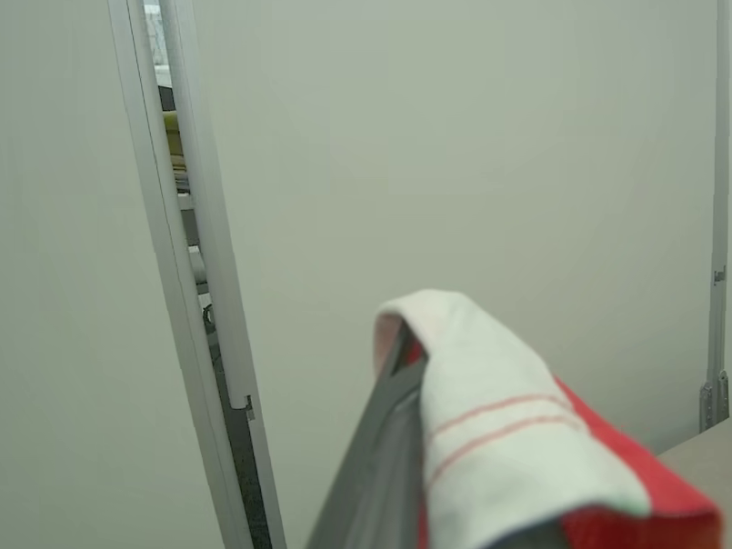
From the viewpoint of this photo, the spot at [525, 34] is 0.638m away.
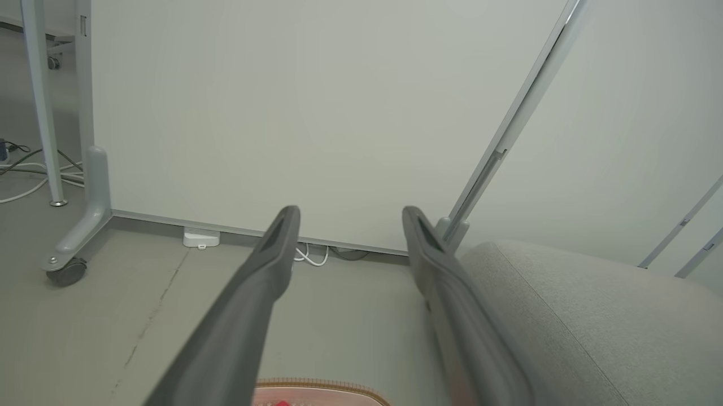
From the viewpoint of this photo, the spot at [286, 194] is 0.753m away.
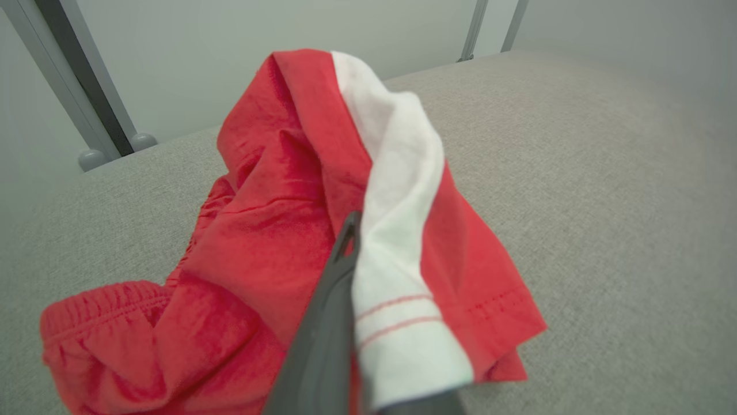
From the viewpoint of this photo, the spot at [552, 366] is 0.142m away.
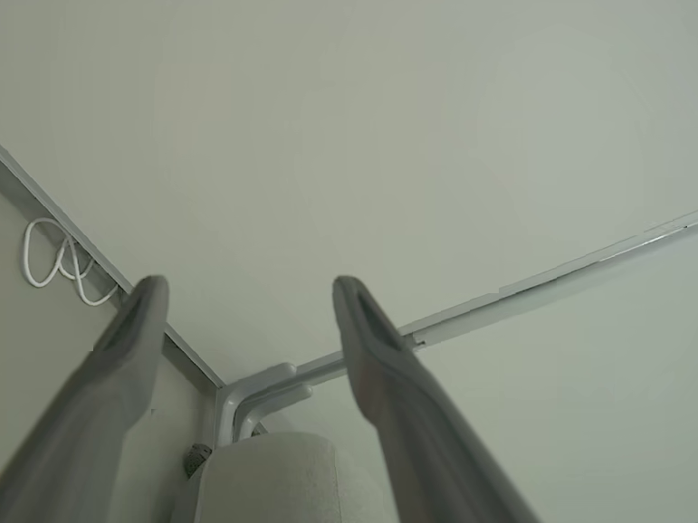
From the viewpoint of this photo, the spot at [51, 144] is 0.613m away.
